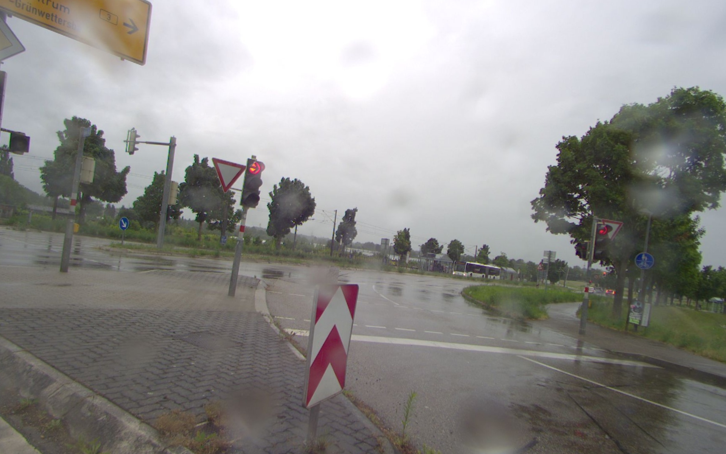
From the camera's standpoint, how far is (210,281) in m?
12.1

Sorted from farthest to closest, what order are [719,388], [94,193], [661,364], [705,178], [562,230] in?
[94,193] → [562,230] → [705,178] → [661,364] → [719,388]

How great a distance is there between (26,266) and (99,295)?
4495 mm

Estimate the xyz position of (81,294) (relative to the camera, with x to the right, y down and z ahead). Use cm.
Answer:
(-520, 119, 760)

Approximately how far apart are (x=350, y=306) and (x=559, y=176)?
41.7ft

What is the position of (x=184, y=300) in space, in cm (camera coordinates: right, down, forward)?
(-372, 148, 858)

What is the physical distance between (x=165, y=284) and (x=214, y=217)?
52934mm

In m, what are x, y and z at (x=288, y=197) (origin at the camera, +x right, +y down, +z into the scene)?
(-8.93, -3.27, 49.78)

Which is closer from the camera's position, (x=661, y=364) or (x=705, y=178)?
(x=661, y=364)

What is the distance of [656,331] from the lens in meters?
17.2

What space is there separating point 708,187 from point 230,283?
18953mm

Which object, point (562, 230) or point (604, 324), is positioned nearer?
point (604, 324)

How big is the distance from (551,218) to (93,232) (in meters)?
33.9

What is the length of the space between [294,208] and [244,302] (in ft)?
131

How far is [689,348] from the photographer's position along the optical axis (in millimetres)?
12903

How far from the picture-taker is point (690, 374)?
9386mm

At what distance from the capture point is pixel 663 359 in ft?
33.2

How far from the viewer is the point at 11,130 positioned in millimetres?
7142

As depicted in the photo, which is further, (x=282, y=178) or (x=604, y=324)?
(x=282, y=178)

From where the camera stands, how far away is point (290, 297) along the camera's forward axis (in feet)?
40.0

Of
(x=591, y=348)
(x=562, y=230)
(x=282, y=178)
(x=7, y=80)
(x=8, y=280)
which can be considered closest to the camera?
(x=7, y=80)

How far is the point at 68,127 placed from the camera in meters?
37.2

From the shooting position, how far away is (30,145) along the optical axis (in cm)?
732
